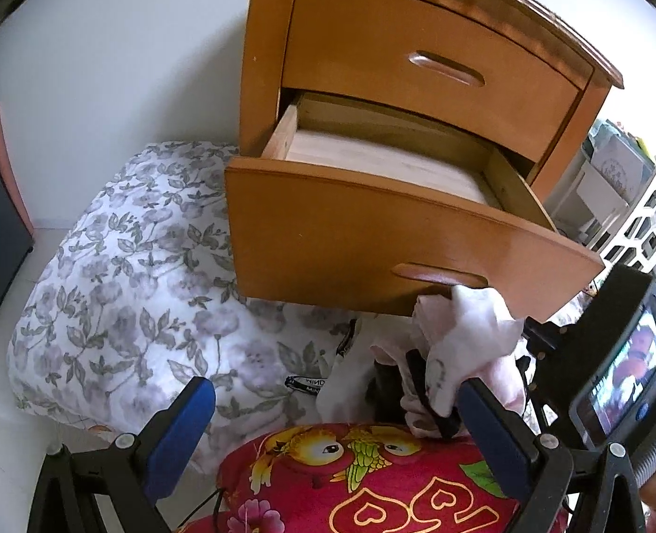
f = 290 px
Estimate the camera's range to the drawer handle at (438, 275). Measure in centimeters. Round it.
24
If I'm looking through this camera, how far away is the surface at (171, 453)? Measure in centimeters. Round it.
7
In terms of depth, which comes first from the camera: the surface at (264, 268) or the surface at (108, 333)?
surface at (264, 268)
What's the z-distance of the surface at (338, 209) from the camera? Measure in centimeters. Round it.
20
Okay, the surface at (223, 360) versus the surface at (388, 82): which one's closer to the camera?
surface at (388, 82)
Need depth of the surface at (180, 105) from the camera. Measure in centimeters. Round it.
63
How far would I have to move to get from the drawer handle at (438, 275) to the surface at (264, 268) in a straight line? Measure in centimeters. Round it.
15
